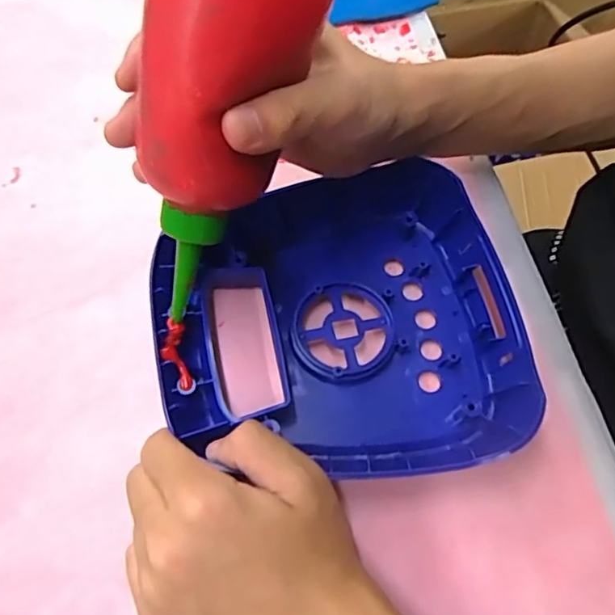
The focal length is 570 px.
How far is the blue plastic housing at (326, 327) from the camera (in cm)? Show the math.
Opposite edges: (151, 322), (524, 325)
True span ~ 20.0 cm
Span in pixels = sqrt((524 - 151)**2 + (325 - 322)**2) = 373 px
Distance from the camera = focal length * true span / span in pixels = 570 * 20.0 / 373 = 30.6 cm
